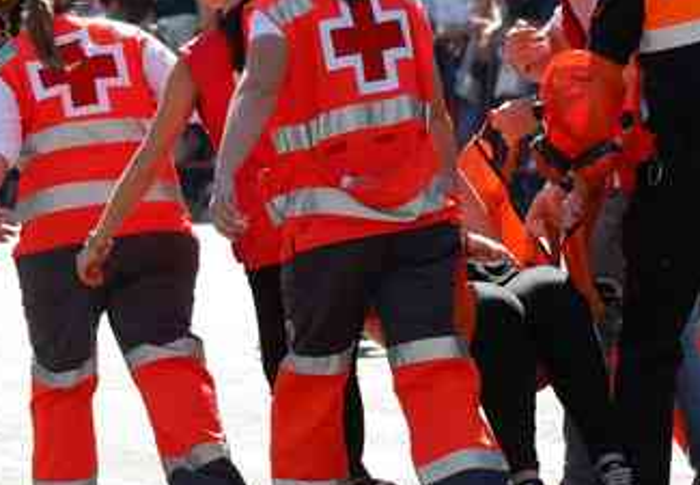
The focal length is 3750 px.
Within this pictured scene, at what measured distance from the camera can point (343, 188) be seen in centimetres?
913

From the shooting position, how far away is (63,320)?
992 centimetres

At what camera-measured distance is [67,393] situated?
9942 millimetres

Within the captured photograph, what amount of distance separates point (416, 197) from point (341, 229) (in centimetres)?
20

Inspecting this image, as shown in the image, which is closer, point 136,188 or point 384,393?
point 136,188

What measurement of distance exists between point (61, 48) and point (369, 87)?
1.17m

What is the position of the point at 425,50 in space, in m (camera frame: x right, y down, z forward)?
(0.19, -0.48, 9.29)

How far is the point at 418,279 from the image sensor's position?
9176 millimetres

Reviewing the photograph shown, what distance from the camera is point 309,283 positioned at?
9.17 m

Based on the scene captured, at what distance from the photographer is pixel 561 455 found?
1153cm

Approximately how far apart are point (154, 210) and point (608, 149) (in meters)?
1.28

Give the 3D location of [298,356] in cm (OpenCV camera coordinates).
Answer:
(-13, 28, 924)

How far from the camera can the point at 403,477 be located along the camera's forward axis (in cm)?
1128

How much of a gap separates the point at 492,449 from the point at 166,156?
1.20 m

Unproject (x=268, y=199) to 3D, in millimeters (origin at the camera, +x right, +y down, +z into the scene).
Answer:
(-209, -110, 9576)

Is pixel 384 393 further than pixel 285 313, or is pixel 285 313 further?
pixel 384 393

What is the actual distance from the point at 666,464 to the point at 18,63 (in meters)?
2.03

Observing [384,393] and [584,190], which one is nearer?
[584,190]

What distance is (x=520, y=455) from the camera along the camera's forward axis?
972 cm

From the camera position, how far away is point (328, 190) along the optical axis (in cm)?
915

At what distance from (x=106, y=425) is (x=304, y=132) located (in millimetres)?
3620
